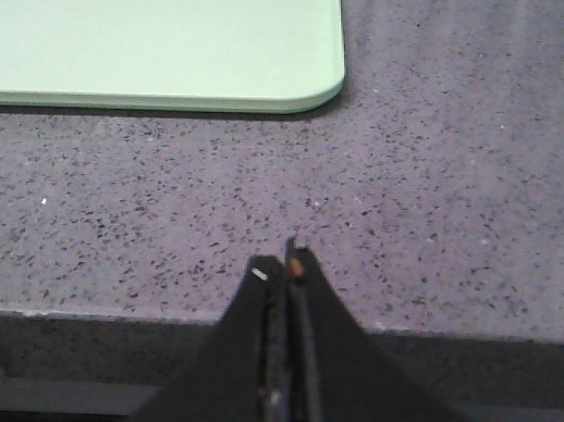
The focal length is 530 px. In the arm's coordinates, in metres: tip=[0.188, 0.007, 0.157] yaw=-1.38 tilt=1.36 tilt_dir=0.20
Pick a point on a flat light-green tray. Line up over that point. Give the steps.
Flat light-green tray: pixel (146, 30)
Spot straight below the gripper: below the picture
Offset right in the picture ≈ -0.095 m
Offset up in the picture ≈ 0.280 m
Picture right, in the arm's axes = (cos(yaw), sin(yaw)) = (cos(-1.38), sin(-1.38)) = (0.190, -0.982)
Picture up, in the arm's axes = (-sin(yaw), cos(yaw)) = (0.982, 0.190)
Move = offset right × picture right + offset up × picture up = -0.095 × (0.190, -0.982) + 0.280 × (0.982, 0.190) = (0.257, 0.146) m
Target = tip + move = (0.188, 0.007) + (0.257, 0.146) = (0.445, 0.153) m
Length of the move = √(0.257² + 0.146²) = 0.296 m
Lined up before the move (within 0.02 m)? 0.296 ≥ 0.02, so no
